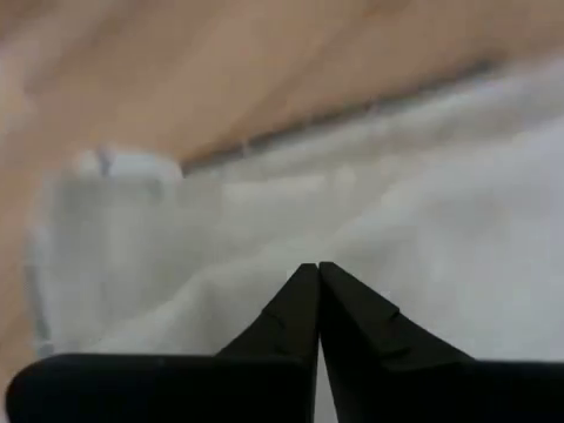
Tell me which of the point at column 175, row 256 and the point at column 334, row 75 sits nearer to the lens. The point at column 175, row 256, it seems.
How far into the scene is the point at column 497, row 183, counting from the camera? 0.195 m, roughly.
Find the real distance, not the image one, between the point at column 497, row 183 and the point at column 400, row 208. It's about 0.053 m.
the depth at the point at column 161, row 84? 0.209 m.
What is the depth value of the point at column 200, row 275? Looks like 0.178 m.
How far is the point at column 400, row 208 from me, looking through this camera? It's 0.189 m away.
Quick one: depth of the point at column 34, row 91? Somewhere near 0.206 m.
